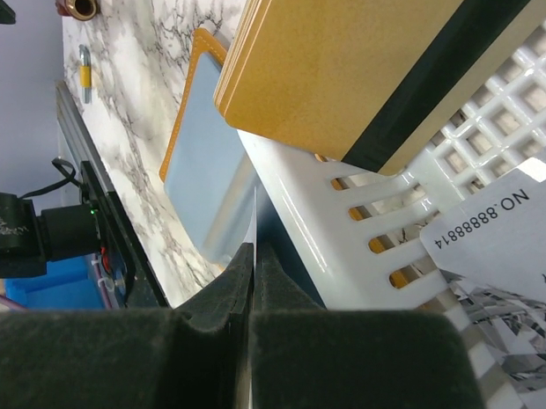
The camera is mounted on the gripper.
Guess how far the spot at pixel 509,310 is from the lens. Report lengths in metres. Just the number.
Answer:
0.076
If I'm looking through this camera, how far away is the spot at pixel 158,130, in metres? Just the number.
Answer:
0.254
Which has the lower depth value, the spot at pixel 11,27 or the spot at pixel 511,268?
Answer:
spot at pixel 511,268
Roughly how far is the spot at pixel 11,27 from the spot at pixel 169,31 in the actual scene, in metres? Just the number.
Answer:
0.426
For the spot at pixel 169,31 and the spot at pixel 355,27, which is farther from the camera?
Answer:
spot at pixel 169,31
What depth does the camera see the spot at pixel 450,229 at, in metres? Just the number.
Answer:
0.085
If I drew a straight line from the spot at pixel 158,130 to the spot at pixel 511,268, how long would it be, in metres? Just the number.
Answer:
0.236
